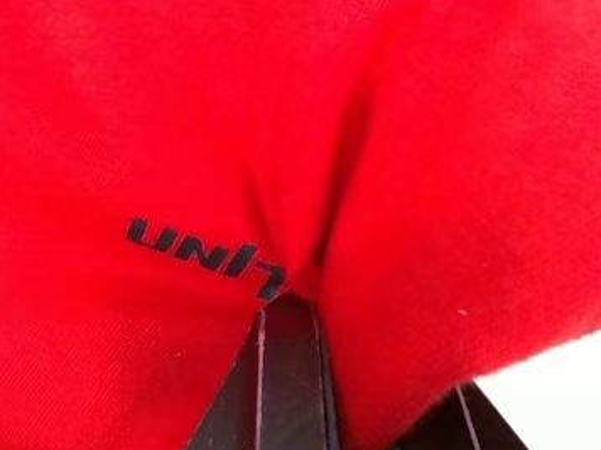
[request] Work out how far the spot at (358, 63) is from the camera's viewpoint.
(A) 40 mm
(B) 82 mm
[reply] (B)
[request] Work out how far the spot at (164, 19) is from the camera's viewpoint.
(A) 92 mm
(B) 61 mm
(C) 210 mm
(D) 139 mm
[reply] (A)
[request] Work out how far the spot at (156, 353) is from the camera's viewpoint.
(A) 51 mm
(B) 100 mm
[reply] (B)
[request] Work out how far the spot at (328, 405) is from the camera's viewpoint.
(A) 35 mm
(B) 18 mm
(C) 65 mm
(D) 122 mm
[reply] (C)
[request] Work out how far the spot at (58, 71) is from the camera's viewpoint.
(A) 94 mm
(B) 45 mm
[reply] (A)
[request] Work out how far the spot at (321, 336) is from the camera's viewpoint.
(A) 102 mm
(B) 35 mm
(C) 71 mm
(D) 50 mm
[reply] (C)
